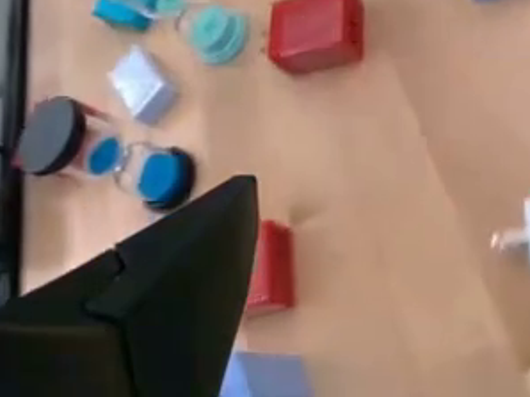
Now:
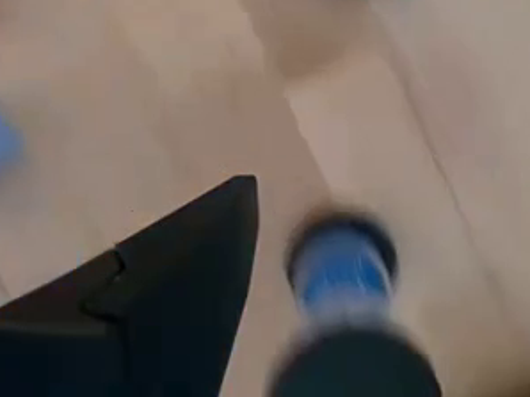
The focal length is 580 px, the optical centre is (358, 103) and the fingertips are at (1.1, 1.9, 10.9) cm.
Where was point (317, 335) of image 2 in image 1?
out of view
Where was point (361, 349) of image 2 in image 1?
out of view
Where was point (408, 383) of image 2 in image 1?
out of view
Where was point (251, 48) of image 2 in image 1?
[493, 331]
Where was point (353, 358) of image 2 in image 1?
out of view
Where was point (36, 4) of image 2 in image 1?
[341, 287]
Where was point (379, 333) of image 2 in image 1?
out of view
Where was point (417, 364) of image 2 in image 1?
out of view
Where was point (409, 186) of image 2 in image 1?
out of view
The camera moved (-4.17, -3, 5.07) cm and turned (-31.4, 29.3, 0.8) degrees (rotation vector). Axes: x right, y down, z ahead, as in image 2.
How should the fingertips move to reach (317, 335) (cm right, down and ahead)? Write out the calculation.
Same point in image 1: out of view, so can't triangulate
Depth by eye ≈ 14.5 cm
Right of the camera = (x - centre x) · depth / focal length = (317 - 358) · 14.5 / 580 = -1.0 cm
Down from the camera = (y - centre y) · depth / focal length = (335 - 103) · 14.5 / 580 = 5.8 cm
From the fingertips = (right, down, depth) - fingertips = (-1.0, 5.8, 14.5) - (1.1, 1.9, 10.9) = (-2.1, 3.9, 3.6) cm
Is that point where the fingertips would close? no
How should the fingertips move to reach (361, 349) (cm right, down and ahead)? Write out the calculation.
Same point in image 1: out of view, so can't triangulate
Depth by eye ≈ 14.4 cm
Right of the camera = (x - centre x) · depth / focal length = (361 - 358) · 14.4 / 580 = 0.1 cm
Down from the camera = (y - centre y) · depth / focal length = (349 - 103) · 14.4 / 580 = 6.1 cm
From the fingertips = (right, down, depth) - fingertips = (0.1, 6.1, 14.4) - (1.1, 1.9, 10.9) = (-1.0, 4.2, 3.5) cm
Is that point where the fingertips would close? no
